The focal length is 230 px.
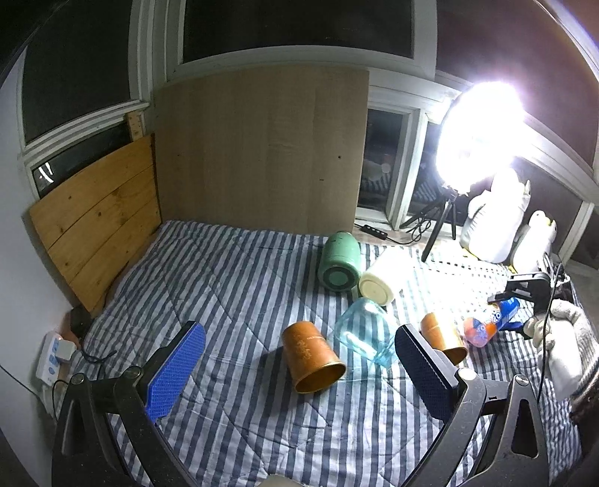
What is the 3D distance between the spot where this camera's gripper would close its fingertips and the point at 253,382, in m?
0.266

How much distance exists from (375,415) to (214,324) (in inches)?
12.87

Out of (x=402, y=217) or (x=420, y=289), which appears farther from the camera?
(x=402, y=217)

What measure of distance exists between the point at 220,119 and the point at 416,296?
2.150ft

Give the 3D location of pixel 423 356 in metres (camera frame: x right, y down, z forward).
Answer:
(0.052, 0.043, 0.080)

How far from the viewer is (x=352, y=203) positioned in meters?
0.560

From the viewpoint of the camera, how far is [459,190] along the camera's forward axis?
1.592 ft

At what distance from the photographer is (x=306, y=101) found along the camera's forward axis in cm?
46.1

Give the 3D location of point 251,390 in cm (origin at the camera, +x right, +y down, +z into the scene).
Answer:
(-7.7, 21.4, 31.1)

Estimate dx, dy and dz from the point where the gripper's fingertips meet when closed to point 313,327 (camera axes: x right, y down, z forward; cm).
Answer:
(2.0, 8.1, 21.9)

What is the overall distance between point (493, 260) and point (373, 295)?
485 millimetres

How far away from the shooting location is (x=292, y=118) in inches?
19.13

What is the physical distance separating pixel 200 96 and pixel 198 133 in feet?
0.365

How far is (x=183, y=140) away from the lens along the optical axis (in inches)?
21.73

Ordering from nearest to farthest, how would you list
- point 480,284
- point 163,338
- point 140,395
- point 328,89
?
point 140,395 → point 163,338 → point 328,89 → point 480,284

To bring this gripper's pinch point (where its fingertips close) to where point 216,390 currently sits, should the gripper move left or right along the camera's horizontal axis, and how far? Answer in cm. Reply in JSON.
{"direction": "left", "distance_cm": 13.4}

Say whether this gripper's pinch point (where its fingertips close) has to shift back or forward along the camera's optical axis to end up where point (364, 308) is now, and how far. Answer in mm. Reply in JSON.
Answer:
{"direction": "forward", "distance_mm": 213}

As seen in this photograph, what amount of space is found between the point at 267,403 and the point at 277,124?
0.582 meters

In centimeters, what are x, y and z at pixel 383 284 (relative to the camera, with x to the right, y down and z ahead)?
(15.5, 5.7, 41.0)

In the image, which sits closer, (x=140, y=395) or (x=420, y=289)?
(x=140, y=395)

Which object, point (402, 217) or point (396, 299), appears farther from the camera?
point (402, 217)

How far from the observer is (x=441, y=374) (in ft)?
0.220

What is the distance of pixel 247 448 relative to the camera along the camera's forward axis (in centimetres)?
23.3

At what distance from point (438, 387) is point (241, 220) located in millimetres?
631

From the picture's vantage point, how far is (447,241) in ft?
2.085

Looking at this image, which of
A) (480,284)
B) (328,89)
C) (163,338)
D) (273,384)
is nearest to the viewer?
(273,384)

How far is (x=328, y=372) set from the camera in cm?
32.3
